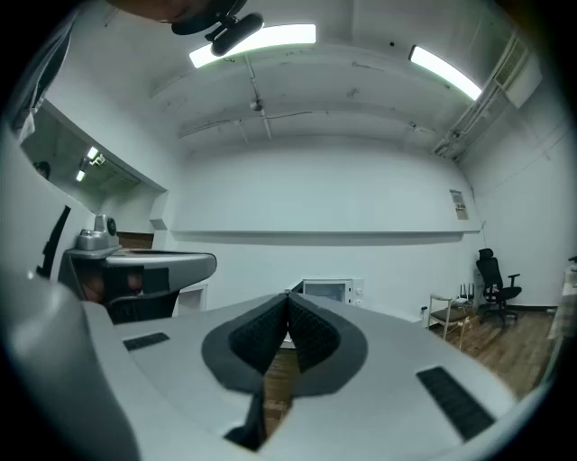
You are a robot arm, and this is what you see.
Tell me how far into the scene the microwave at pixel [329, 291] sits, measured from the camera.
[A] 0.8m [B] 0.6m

[A]

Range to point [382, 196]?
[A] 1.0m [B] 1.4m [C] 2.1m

[B]

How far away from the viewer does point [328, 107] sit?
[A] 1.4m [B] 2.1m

[A]

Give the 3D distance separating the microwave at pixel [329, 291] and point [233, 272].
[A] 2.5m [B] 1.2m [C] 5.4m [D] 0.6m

[B]

